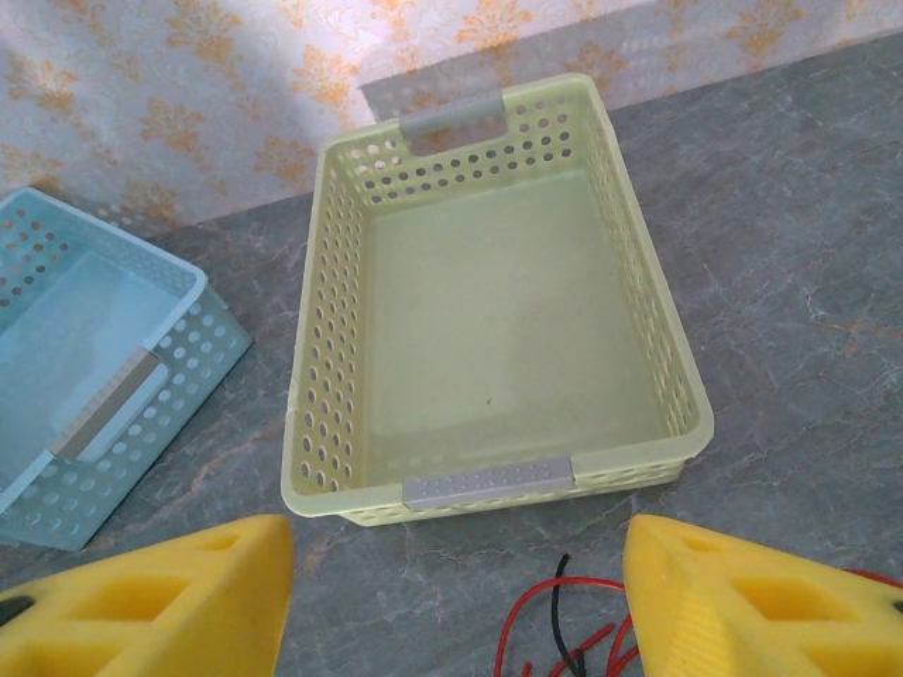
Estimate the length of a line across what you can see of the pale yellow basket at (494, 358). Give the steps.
True span ≈ 20.6 cm
Edge pixels: (298, 331), (660, 271)
Span in the image = √((660 - 298)² + (331 - 271)²) = 367 px
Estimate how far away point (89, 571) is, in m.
0.070
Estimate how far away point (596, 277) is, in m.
0.394
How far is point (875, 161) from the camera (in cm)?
39.2
